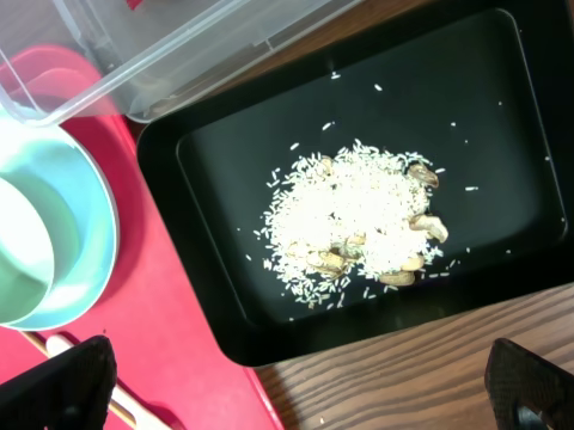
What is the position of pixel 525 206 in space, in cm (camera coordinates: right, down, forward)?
(16.6, -0.6, 26.2)

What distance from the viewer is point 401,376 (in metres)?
0.307

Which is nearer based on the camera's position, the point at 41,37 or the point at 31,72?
the point at 31,72

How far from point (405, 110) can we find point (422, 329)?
0.165m

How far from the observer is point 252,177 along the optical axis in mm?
289

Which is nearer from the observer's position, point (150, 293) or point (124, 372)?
point (150, 293)

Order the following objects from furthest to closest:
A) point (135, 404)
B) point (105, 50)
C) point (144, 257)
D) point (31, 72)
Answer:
point (135, 404)
point (144, 257)
point (105, 50)
point (31, 72)

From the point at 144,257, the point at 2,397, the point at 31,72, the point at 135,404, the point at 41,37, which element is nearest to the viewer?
the point at 2,397

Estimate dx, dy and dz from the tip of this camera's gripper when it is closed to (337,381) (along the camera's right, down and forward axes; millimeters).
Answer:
(39, 103, 223)

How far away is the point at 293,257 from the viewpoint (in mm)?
295

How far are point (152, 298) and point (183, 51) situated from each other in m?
0.208

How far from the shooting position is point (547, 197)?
258 millimetres

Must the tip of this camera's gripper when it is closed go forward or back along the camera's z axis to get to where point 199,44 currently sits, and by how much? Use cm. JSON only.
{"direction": "forward", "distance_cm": 10.5}

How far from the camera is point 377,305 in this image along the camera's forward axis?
29.2 centimetres

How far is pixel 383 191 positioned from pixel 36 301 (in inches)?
10.94

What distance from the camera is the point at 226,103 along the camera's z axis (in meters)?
0.271

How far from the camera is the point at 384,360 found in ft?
1.006

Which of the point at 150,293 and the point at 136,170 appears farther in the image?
the point at 150,293

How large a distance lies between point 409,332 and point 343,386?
0.237 ft

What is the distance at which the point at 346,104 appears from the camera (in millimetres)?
267

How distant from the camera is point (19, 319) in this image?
0.960ft

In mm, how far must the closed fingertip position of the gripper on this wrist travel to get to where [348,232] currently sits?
192

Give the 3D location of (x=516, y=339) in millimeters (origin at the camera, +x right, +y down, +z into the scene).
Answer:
(173, 94, 285)

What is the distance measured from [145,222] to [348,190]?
0.163 metres

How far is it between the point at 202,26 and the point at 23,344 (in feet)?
1.120

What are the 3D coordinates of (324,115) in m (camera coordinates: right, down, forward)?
(0.027, -0.070, 0.271)

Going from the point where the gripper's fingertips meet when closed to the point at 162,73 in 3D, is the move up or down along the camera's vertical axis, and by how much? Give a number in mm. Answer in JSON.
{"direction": "up", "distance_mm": 114}
